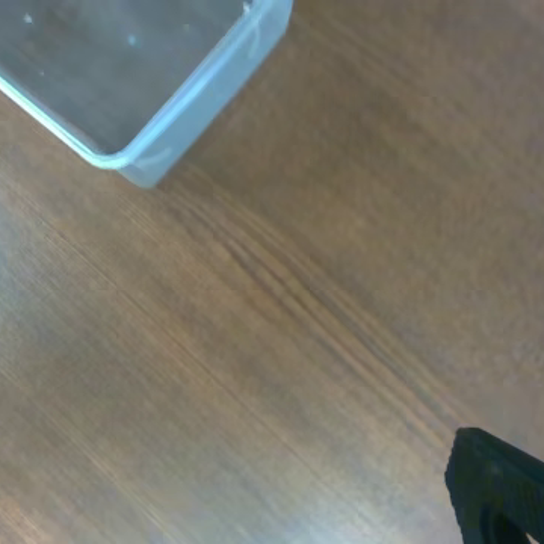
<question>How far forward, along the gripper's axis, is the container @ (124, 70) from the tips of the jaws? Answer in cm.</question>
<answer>33</answer>
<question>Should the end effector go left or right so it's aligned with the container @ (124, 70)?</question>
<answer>left</answer>
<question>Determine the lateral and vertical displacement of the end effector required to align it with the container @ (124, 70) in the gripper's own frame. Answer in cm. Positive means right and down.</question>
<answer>(-7, -6)</answer>
